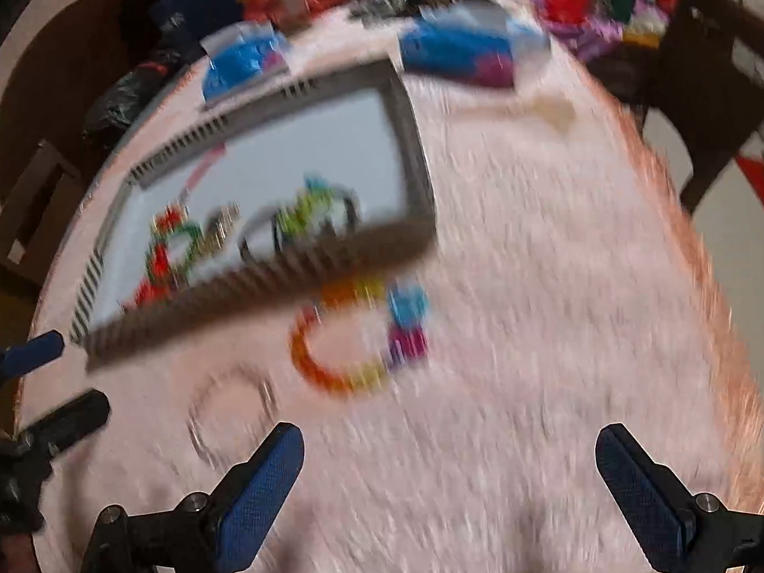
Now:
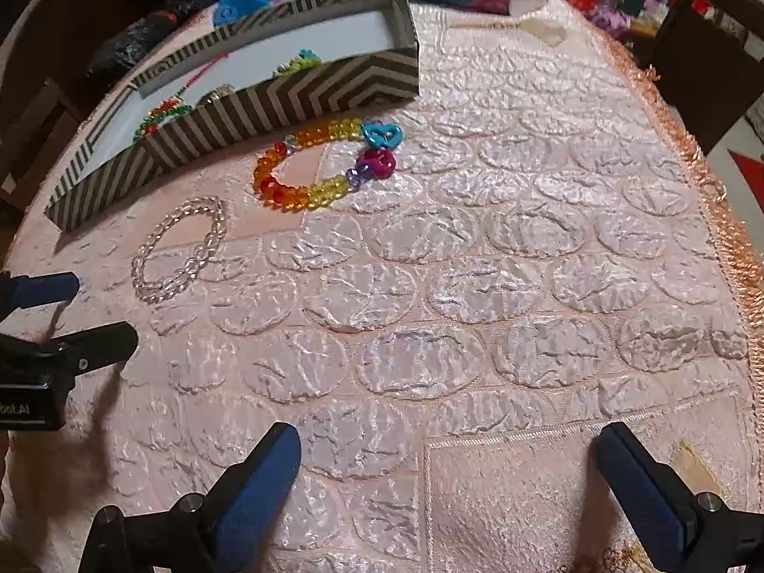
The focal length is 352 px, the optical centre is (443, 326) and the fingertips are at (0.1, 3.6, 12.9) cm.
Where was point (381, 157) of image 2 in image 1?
[412, 334]
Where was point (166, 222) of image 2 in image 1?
[210, 384]
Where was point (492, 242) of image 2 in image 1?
[519, 429]
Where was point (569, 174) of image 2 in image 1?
[586, 338]
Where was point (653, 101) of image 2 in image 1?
[666, 203]
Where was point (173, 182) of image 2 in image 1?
[203, 330]
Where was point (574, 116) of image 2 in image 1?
[591, 250]
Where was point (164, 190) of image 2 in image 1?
[195, 338]
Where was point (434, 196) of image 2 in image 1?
[467, 382]
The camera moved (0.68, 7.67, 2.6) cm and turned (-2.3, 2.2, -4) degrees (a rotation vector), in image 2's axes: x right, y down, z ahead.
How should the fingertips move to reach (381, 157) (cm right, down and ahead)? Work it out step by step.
In image 1: (412, 334)
Lens distortion: too large to triangulate
Depth ≈ 15.3 cm
Right of the camera ≈ -3.0 cm
Down from the camera ≈ -8.1 cm
Offset = (right, down, depth) - fingertips = (-3.0, -8.1, 15.3) - (0.1, 3.6, 12.9) = (-3.1, -11.7, 2.4) cm
Is that point where the fingertips would close? no
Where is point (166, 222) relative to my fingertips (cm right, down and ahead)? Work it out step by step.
In image 1: (210, 384)
Lens distortion: too large to triangulate
Depth ≈ 14.9 cm
Right of the camera ≈ -15.9 cm
Down from the camera ≈ -6.0 cm
Offset = (right, down, depth) - fingertips = (-15.9, -6.0, 14.9) - (0.1, 3.6, 12.9) = (-16.0, -9.6, 2.0) cm
Is that point where the fingertips would close? no
